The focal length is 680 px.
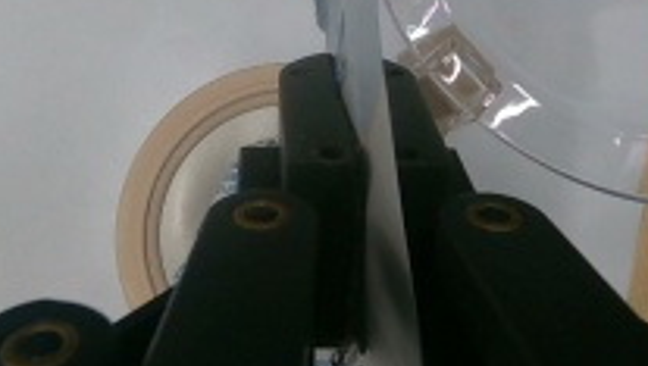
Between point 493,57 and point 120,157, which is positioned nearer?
point 493,57

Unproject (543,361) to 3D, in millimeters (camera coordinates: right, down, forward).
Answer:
(18, 15, 59)

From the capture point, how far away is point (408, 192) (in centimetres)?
9.0

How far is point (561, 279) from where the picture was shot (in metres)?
0.069

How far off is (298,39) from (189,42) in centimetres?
4.0

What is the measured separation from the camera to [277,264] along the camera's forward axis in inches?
2.81

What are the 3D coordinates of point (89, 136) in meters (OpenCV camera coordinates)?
(-0.084, -0.017, 0.238)

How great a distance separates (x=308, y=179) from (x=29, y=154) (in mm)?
179

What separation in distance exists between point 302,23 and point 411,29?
0.383 feet

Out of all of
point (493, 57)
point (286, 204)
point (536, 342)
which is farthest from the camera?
point (493, 57)

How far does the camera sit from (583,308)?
0.215 feet

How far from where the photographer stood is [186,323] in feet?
0.205

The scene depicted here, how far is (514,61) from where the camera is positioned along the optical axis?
0.471ft

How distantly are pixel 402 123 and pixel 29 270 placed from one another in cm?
18.2

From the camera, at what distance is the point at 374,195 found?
8.8cm

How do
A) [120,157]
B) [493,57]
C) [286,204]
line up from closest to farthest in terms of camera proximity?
[286,204] → [493,57] → [120,157]

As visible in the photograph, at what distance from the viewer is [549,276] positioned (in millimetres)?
70

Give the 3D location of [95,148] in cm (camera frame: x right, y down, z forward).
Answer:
(-8.1, -1.2, 23.8)

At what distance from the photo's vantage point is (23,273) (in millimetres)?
235

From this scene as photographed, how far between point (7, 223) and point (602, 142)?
193 millimetres

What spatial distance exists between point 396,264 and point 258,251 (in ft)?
0.061

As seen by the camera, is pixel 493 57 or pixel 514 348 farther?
pixel 493 57

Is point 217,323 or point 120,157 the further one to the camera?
point 120,157
